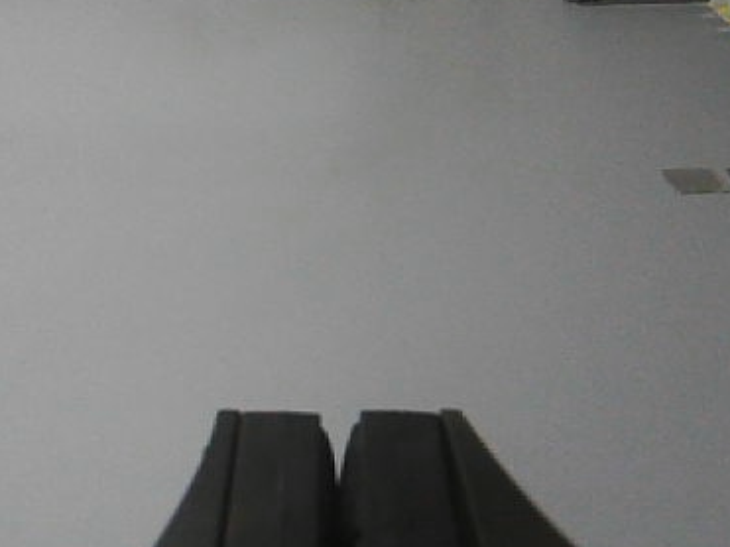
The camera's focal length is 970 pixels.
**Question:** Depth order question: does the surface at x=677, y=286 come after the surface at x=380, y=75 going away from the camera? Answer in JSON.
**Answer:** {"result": false}

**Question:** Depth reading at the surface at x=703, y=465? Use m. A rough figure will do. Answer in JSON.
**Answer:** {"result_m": 1.4}

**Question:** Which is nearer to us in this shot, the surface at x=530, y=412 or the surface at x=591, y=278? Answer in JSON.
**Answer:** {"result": "surface at x=530, y=412"}

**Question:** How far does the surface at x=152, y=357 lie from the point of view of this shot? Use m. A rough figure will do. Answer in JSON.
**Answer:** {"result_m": 1.6}

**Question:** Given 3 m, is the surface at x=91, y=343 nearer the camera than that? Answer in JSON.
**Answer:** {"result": true}

